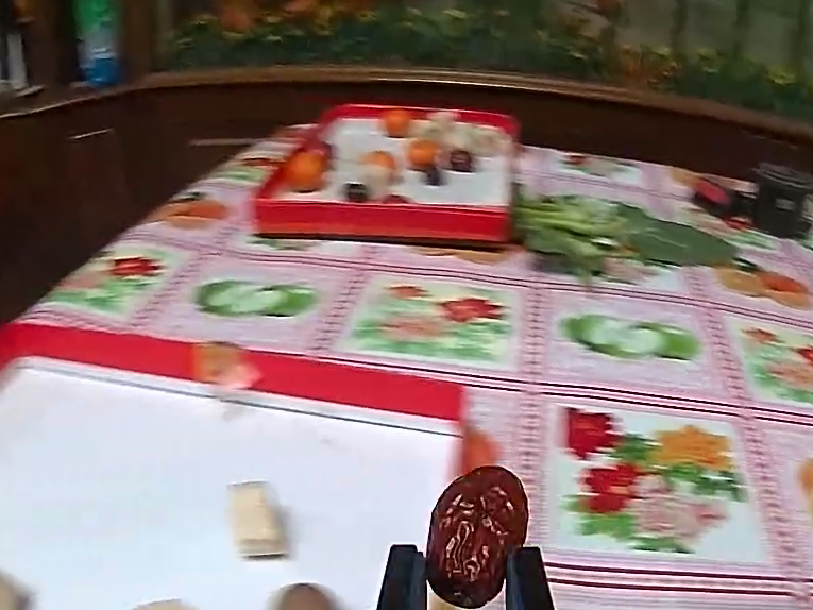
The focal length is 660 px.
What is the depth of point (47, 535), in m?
0.20
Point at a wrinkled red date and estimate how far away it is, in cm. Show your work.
Location: (480, 519)
Edges: (432, 513), (511, 552)
Size in the image = sqrt((511 - 432)^2 + (552 - 513)^2) = 88 px
Real size: about 1.7 cm
Depth = focal length * real size / size in the image = 660 * 1.7 / 88 = 12.8 cm
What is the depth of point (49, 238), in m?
1.13
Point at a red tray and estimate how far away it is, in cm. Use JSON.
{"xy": [416, 216], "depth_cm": 40.6}
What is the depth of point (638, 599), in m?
0.21
